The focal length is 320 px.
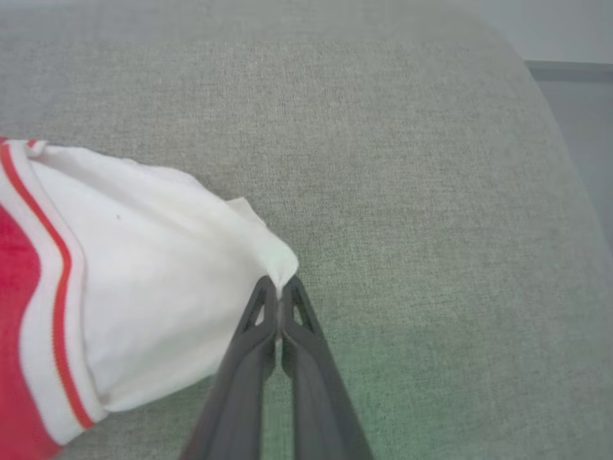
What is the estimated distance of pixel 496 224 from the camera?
19.2 centimetres

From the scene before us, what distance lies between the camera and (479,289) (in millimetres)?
180

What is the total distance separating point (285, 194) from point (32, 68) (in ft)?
0.609

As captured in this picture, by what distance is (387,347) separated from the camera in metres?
0.164

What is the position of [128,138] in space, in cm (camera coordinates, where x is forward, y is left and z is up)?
(17.4, 10.4, 5.4)

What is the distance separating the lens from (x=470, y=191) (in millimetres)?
197

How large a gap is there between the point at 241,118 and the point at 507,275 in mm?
178

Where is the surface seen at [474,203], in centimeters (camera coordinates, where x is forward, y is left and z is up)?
(19.5, -9.8, 1.6)

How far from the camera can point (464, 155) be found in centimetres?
20.3

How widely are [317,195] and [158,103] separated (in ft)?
0.372

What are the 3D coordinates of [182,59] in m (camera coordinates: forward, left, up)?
(0.198, 0.082, 0.112)

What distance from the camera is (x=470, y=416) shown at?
16.0cm

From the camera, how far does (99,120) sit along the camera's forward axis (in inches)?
6.87

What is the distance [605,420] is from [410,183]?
0.514ft

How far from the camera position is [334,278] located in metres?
0.167

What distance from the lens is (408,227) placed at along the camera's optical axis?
7.23 inches

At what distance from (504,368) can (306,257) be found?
0.381ft

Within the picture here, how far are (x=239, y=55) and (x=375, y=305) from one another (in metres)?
0.178
